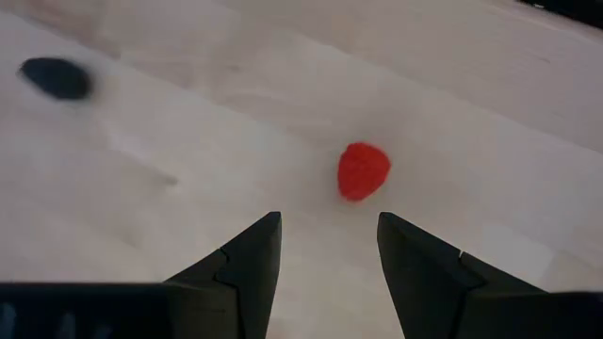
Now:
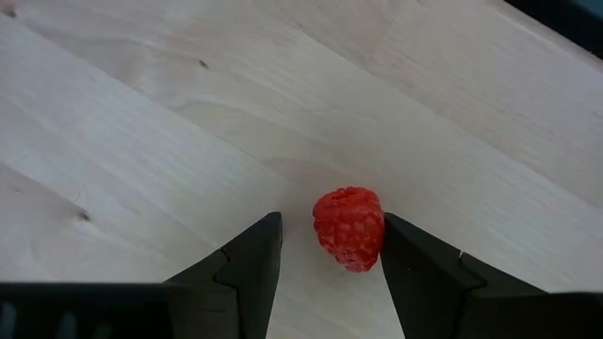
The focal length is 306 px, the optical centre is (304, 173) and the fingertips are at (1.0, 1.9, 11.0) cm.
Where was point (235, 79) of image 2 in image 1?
[262, 76]
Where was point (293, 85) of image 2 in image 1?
[306, 75]
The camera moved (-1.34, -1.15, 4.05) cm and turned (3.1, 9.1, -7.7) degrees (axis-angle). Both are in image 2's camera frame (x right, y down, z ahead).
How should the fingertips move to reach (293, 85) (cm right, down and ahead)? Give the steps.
Match in image 1: (306, 75)
Lens distortion: small
With the camera's turn undone = (306, 75) rotated by (-3.1, -9.1, 7.7) degrees = (270, 90)
Shift in x = 270 - 293 = -23 px
Pixels from centre = 270 - 304 = -34 px
Depth = (focal length × move right - pixels from centre × move ahead) / shift = (306 × (-1.34) - (-34) × 4.05) / (-23) = (-410.04 - (-137.7)) / (-23) = -272.34 / (-23) = 11.8 cm
Right of the camera = (x - centre x) × depth / focal length = (293 - 304) × 11.8 / 306 = -0.4 cm
Down from the camera = (y - centre y) × depth / focal length = (85 - 173) × 11.8 / 306 = -3.4 cm
From the fingertips = (right, down, depth) - fingertips = (-0.4, -3.4, 11.8) - (1.0, 1.9, 11.0) = (-1.4, -5.3, 0.8) cm
Between the fingers? no
